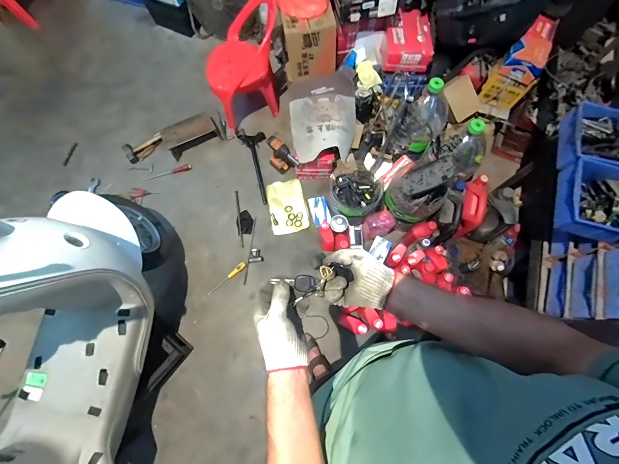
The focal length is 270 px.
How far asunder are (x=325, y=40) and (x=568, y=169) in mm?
1209

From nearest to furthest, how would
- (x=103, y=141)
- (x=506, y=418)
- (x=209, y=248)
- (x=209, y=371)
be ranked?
(x=506, y=418), (x=209, y=371), (x=209, y=248), (x=103, y=141)

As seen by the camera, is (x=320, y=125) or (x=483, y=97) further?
(x=483, y=97)

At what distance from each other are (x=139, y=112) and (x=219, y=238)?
3.817ft

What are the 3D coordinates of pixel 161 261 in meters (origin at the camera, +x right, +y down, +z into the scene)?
(-0.664, 0.134, 1.231)

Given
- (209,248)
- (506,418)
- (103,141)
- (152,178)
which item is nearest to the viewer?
(506,418)

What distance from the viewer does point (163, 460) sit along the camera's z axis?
4.068ft

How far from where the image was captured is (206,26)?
80.06 inches

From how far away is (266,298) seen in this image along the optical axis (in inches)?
17.03

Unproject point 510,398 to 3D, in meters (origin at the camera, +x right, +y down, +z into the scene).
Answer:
(0.178, 0.148, 0.243)

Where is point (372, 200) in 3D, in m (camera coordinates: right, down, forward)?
(0.314, -0.158, 1.372)

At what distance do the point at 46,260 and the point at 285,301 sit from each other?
68.5 centimetres

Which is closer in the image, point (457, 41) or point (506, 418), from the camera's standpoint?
point (506, 418)

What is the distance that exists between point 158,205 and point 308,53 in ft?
3.958

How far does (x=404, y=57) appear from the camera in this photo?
140.2 cm

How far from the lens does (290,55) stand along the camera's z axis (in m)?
1.463

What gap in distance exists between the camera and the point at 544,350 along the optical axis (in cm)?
34.8

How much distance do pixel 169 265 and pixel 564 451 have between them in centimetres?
152.4

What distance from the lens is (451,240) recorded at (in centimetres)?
143.4

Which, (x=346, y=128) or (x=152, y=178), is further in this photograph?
(x=152, y=178)

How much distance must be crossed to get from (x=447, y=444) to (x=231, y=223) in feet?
4.833

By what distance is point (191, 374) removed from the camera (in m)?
1.313

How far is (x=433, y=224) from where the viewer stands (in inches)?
52.32
